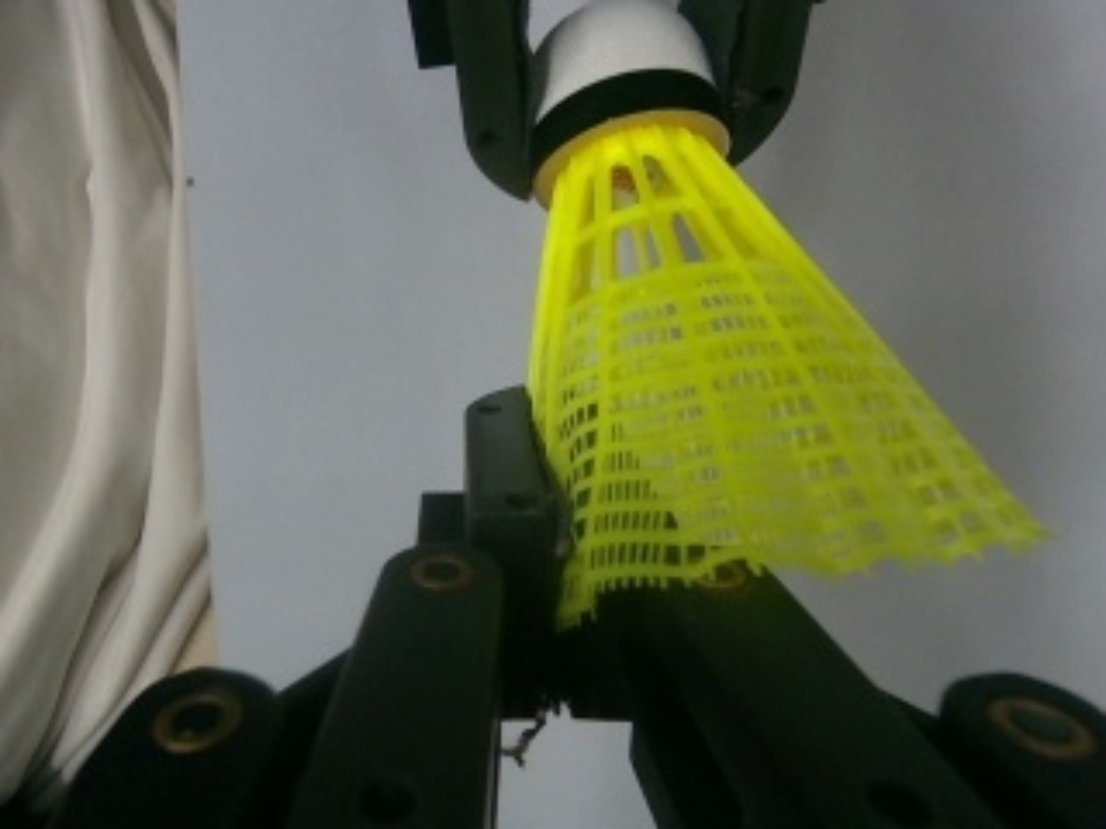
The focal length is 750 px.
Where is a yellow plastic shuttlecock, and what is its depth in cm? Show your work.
Position in the image: (751, 443)
Edges: (732, 167), (800, 569)
Span in pixels = √((800 - 732)² + (569 - 167)²) = 408 px
Physical span ≈ 4.0 cm
Depth = focal length · physical span / span in pixels = 750 · 4.0 / 408 = 7.4 cm
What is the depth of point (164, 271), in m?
0.238
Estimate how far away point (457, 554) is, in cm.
7.5
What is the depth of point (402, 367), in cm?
18.8
